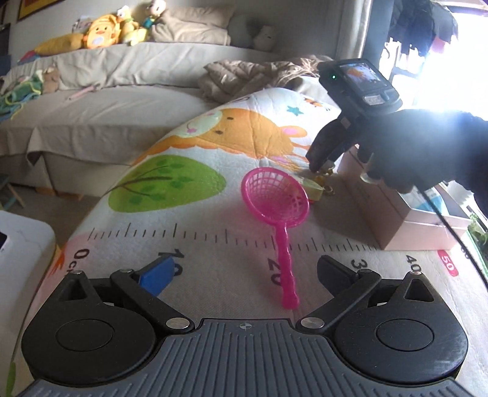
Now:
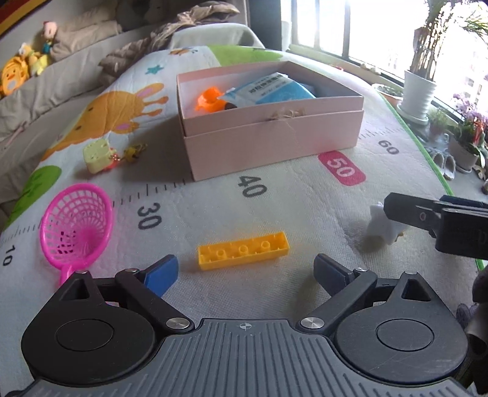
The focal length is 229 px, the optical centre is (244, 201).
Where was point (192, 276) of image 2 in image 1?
hidden
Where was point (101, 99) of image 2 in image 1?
[241, 113]
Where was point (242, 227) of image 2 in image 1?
hidden
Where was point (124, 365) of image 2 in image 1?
on the gripper
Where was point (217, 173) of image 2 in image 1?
[396, 248]
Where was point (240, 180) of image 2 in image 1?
[407, 258]
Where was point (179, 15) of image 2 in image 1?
[302, 60]
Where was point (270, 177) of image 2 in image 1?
[420, 260]
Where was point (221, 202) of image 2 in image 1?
[402, 272]
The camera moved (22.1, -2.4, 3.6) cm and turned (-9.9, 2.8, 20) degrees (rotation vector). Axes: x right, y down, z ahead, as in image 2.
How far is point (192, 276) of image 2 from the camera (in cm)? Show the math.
Match in image 1: hidden, so can't triangulate
Depth by eye: about 15.8 cm
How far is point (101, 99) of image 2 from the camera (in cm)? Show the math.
Match in image 1: (241, 113)
Lens distortion: too large to triangulate
Depth by eye: about 41.6 cm
